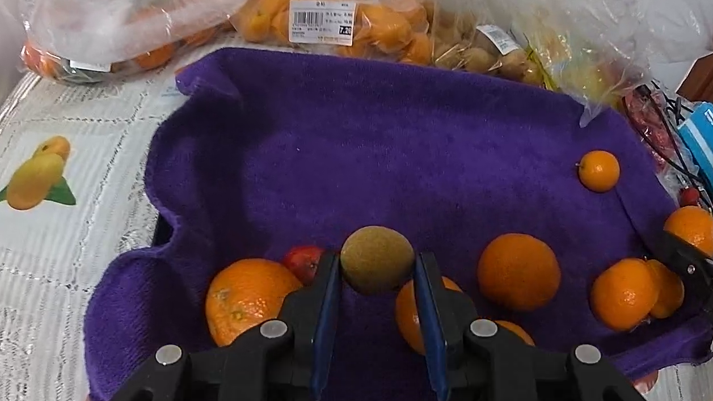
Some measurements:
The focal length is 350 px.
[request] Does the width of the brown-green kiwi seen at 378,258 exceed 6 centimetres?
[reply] no
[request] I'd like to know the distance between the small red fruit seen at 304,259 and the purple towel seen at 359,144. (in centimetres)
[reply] approx. 9.4 centimetres
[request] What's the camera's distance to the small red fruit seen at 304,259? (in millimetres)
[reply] approx. 139 millimetres
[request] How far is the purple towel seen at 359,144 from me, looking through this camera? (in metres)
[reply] approx. 0.214 metres
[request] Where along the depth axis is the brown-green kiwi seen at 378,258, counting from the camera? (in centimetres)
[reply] approx. 11.1 centimetres
